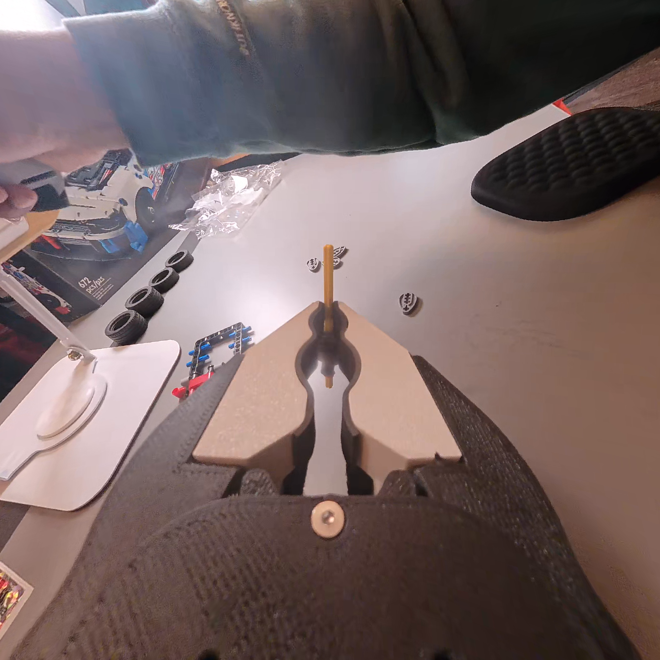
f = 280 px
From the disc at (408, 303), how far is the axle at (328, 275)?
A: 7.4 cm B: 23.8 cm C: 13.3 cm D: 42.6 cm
C
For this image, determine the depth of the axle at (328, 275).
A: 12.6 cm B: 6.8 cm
A
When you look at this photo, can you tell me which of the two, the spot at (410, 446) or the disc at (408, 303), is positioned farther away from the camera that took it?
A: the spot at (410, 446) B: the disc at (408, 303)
B
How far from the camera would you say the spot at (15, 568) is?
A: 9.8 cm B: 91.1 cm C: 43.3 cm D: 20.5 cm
D
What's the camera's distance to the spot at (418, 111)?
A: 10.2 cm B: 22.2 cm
B
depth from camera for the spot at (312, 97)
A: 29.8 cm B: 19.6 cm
B
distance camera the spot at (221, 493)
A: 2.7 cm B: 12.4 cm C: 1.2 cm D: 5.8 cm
D
